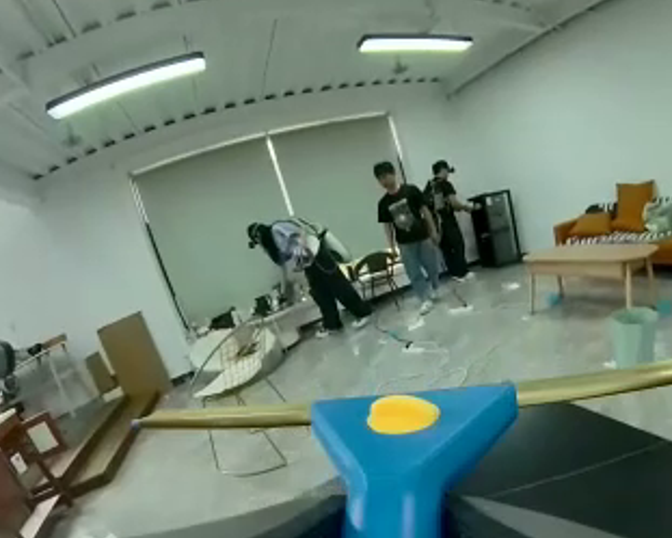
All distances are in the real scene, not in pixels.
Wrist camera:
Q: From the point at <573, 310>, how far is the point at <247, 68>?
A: approx 3.75 meters
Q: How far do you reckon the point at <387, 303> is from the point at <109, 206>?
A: About 3.65 meters, straight-line.
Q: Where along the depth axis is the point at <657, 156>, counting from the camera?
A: The camera is 2.22 meters from the point at <657, 156>.
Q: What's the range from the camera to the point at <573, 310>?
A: Estimated at 2.04 meters.
